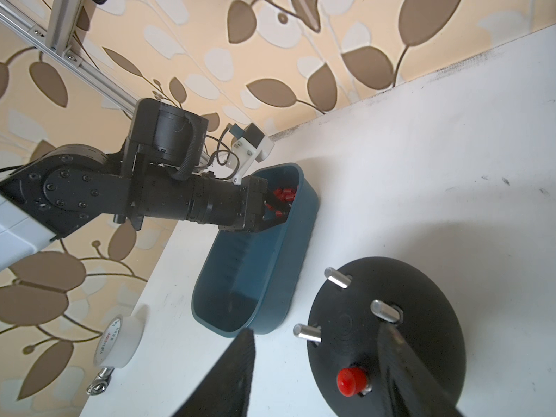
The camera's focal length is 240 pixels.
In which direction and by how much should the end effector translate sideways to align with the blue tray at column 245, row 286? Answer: About 0.119 metres left, I think.
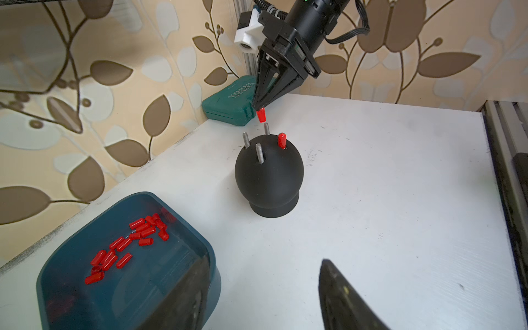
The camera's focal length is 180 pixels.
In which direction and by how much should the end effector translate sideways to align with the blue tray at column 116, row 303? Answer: About 0.214 metres left, I think.
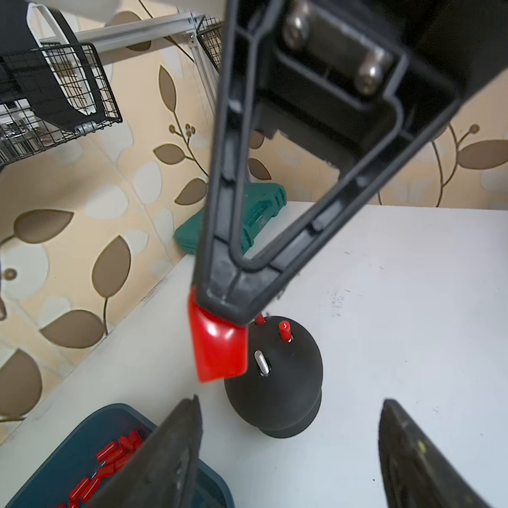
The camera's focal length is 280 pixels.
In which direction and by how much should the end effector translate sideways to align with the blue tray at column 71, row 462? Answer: About 0.261 metres left, I think.
